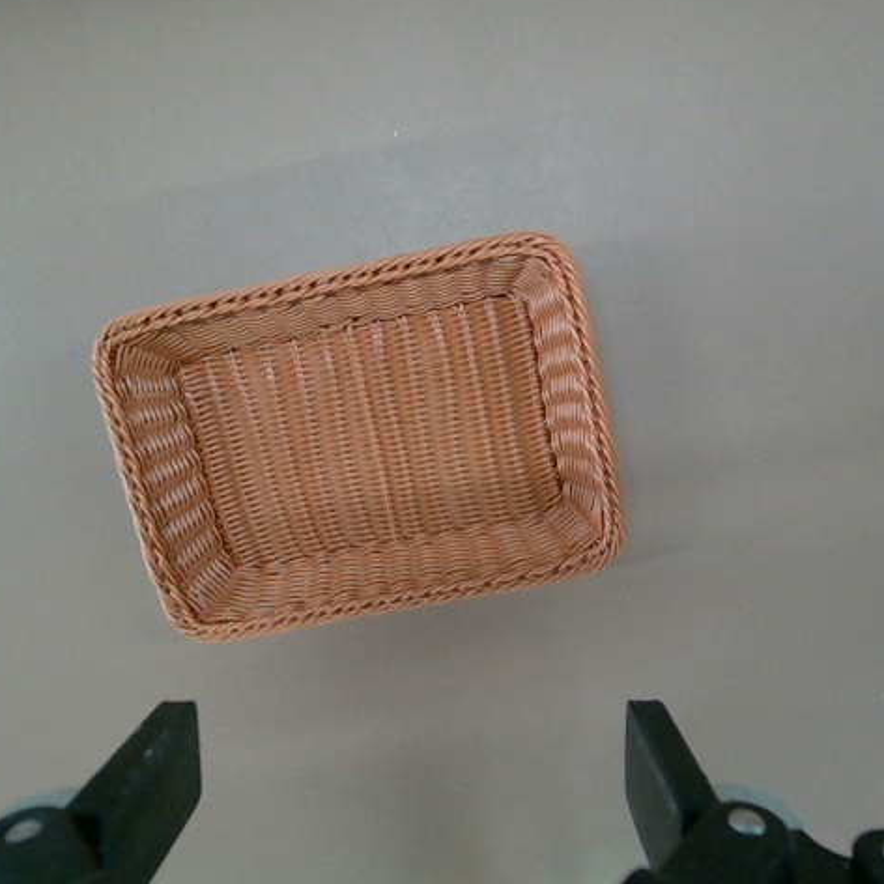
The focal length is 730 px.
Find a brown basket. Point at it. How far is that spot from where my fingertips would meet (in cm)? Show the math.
Where the fingertips would meet: pixel (414, 717), depth: about 16.4 cm
Brown basket: pixel (352, 286), depth: about 48.1 cm
Ahead = object depth - fingertip depth = 48.1 - 16.4 = 31.7 cm
Right of the fingertips: about -6.1 cm
Down from the fingertips: about -16.6 cm
Total distance = sqrt(ahead^2 + right^2 + down^2) = sqrt(31.7^2 + (-6.1)^2 + (-16.6)^2) = 36.3 cm
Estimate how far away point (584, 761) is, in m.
0.603
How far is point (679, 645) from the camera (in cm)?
58.7
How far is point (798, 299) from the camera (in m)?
0.543
